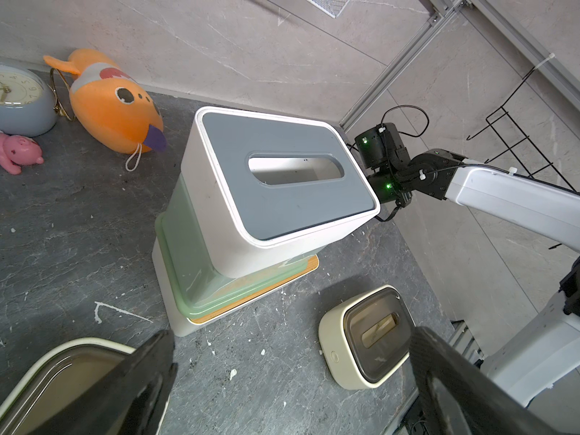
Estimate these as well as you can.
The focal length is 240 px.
Give the 3D distance separating pixel (x=148, y=381) and pixel (x=559, y=79). (Unit: m)
=> 0.835 metres.
What's the depth to pixel (x=323, y=64) (m)?
=> 0.663 metres.
Distance between pixel (x=449, y=80) and pixel (x=382, y=261) please
(Unit: m)
=> 0.522 metres.
Check if pixel (x=148, y=381) is closer to camera than pixel (x=457, y=243).
=> Yep.
distance camera pixel (x=344, y=305)
(Unit: m)
=> 0.430 metres.
So which is further, pixel (x=559, y=79) or pixel (x=449, y=80)?
=> Pixel (x=449, y=80).
What is the depth value of pixel (x=382, y=261) (m)?
=> 0.652 metres.
